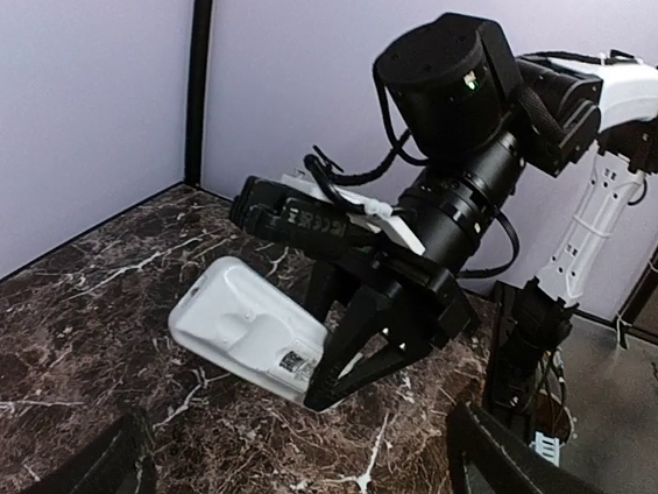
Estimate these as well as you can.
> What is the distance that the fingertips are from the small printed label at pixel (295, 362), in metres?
Something like 0.108 metres.
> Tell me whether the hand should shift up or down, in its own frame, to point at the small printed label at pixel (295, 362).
It's down.
